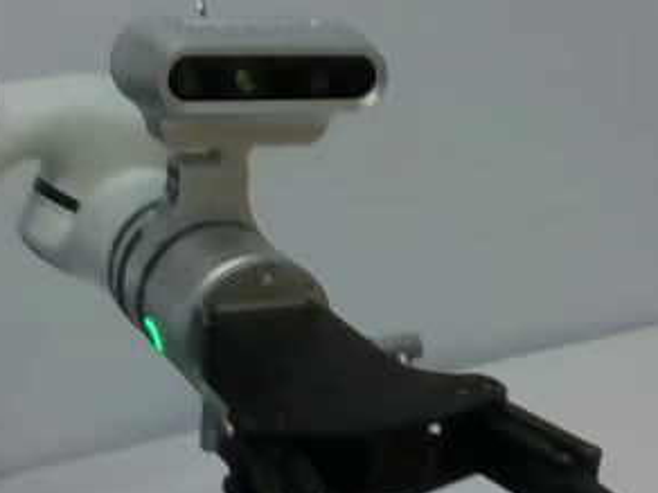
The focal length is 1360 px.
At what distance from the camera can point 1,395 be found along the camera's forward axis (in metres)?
0.856

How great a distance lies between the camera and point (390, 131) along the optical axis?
893 millimetres

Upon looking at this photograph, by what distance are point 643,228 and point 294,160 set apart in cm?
24.9

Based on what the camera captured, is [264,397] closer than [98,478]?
Yes

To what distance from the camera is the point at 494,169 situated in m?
0.913

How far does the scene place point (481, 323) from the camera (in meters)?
0.929

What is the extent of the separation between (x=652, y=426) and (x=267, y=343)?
0.360 meters

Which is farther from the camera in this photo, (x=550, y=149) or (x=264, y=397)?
(x=550, y=149)

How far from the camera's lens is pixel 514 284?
0.930 meters

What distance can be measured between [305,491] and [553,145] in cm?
56.0

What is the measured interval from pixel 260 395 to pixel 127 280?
0.115 m

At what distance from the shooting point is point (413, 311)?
91.7 cm

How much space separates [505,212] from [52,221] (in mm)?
411

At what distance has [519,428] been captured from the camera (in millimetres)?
430

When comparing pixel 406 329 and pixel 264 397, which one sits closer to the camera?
pixel 264 397

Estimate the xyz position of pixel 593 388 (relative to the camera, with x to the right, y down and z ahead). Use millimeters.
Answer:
(161, 87, 842)

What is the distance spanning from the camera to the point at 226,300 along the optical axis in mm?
487

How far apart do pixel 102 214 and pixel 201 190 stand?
0.060 meters

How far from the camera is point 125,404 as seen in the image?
2.877 ft

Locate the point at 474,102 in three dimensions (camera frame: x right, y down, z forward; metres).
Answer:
(0.096, -0.095, 0.902)

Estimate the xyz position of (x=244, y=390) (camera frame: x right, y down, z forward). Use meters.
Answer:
(-0.027, 0.047, 0.441)
